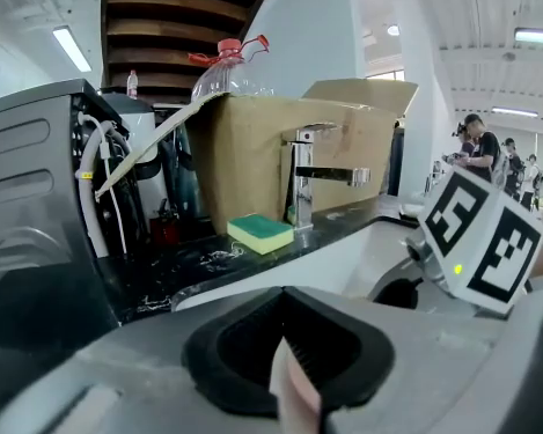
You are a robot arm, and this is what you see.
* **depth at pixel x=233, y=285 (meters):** 0.199
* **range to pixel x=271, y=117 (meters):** 0.257
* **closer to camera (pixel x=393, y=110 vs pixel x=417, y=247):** pixel x=417, y=247
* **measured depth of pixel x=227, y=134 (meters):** 0.268
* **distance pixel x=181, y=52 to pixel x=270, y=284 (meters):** 2.049
